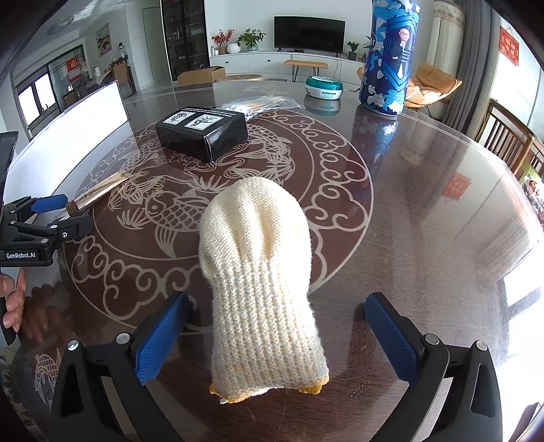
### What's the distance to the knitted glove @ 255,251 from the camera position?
Its depth is about 9.6 cm.

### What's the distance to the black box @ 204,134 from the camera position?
Its depth is about 17.0 cm.

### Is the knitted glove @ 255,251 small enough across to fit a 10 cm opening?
Yes

